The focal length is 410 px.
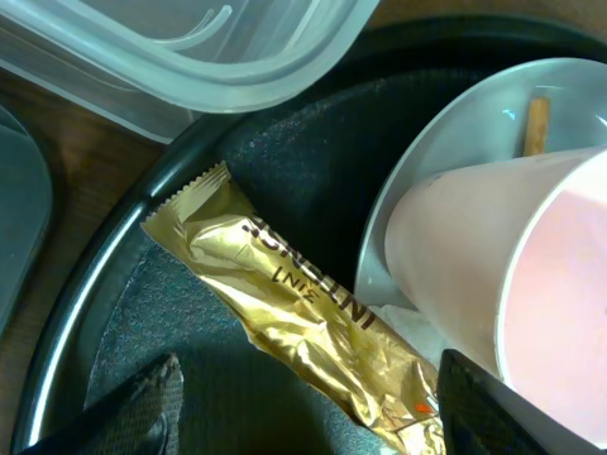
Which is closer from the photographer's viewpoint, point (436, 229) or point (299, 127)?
point (436, 229)

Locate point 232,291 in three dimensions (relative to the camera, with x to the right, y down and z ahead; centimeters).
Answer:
(-2.3, 2.1, 13.5)

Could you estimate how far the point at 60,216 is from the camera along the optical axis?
14.4 cm

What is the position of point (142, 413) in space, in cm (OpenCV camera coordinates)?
(-2.9, 3.4, 7.4)

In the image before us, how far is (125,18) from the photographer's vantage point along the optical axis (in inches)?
5.45

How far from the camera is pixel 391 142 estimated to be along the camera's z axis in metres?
0.172

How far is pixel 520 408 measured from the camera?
65 mm

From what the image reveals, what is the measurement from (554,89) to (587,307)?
98mm

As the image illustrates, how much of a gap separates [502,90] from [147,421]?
0.551 feet

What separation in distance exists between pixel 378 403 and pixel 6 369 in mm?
131

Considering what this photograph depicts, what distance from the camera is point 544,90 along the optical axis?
171 millimetres

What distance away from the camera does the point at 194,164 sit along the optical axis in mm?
141

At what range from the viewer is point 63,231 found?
0.145m

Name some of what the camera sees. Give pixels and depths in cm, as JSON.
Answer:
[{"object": "plate", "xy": [463, 127], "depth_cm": 16.8}]

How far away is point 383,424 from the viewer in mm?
139

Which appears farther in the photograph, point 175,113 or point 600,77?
point 600,77

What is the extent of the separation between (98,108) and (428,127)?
118 millimetres

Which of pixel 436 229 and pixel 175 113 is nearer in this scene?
pixel 436 229
